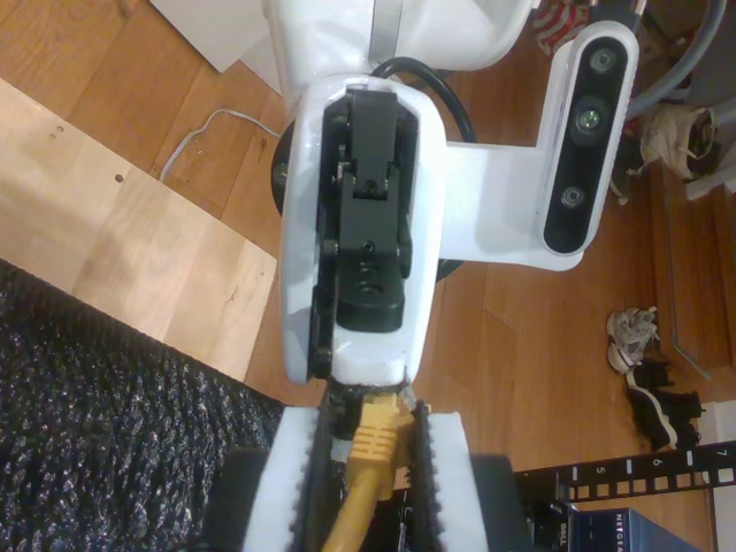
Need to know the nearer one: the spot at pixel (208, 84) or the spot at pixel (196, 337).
The spot at pixel (196, 337)
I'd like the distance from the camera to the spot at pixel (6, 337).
43.9 cm
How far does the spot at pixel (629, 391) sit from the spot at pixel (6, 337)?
272.9 cm
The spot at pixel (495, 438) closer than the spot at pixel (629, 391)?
Yes
